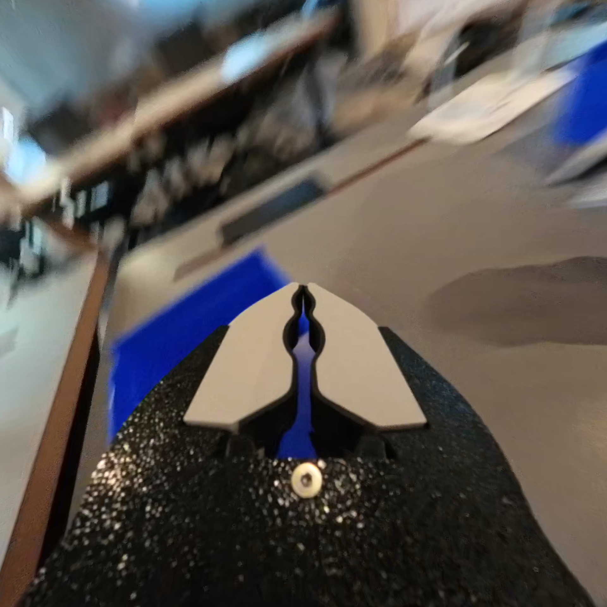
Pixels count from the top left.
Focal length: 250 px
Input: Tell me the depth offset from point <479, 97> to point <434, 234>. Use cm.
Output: -15.9
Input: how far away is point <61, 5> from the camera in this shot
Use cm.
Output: 226.8
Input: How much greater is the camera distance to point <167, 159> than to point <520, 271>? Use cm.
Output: 140.0
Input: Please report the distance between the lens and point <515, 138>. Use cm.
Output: 43.1
